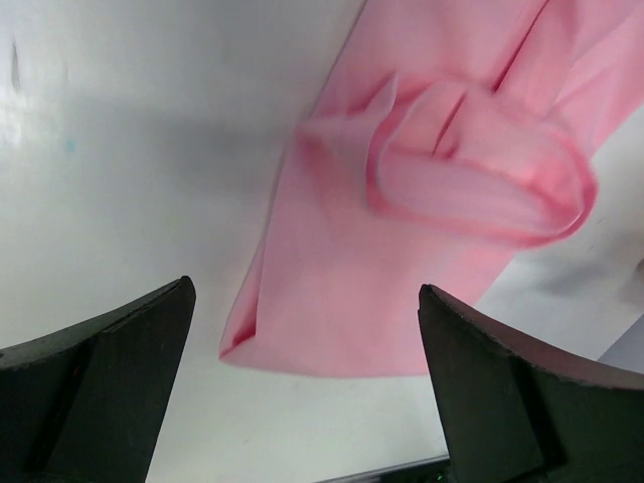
Input: Please tell me the depth of the point at (305, 114) as seen from the camera.
a) 0.105 m
b) 0.197 m
Output: b) 0.197 m
Input: How much farther into the scene does the point at (289, 320) lie than the point at (126, 69)?
a) 0.183 m
b) 0.395 m
c) 0.269 m
d) 0.125 m
Output: d) 0.125 m
Input: Say the depth of the point at (462, 419).
a) 0.059 m
b) 0.179 m
c) 0.034 m
d) 0.103 m
Output: d) 0.103 m
Input: Can you tell me which is farther away, the point at (153, 443) or the point at (538, 367)?
a) the point at (153, 443)
b) the point at (538, 367)
Output: a) the point at (153, 443)
Input: At what distance from the camera does the point at (194, 57) appear?
a) 0.351 m
b) 0.164 m
Output: b) 0.164 m
Input: In three-dimensional space, how far apart are the point at (305, 114) and the point at (289, 320)?
a) 0.071 m
b) 0.308 m
c) 0.148 m
Output: c) 0.148 m
Input: How far is the point at (462, 419) to the point at (153, 443)?
a) 0.090 m
b) 0.058 m
Output: a) 0.090 m
